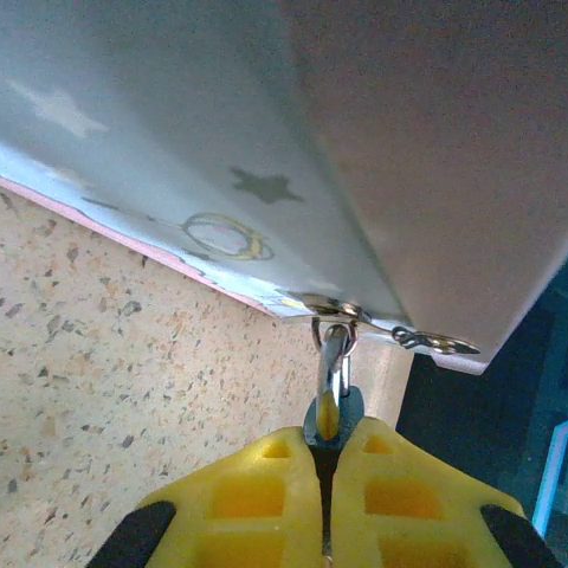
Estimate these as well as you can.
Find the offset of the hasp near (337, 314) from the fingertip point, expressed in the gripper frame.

The move is 0.002 meters right, 0.023 meters up and 0.017 meters forward.

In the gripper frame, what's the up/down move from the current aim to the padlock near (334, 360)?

Moving 0.018 meters up aligns it.

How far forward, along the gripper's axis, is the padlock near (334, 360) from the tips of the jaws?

0.007 meters forward.

